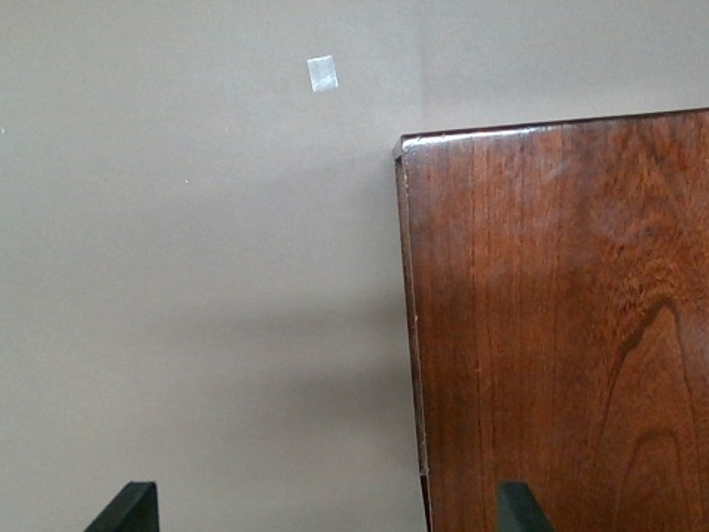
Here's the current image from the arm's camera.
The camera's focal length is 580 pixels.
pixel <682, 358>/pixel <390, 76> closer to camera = pixel <682, 358>
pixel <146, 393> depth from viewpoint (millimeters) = 597
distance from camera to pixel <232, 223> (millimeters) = 566
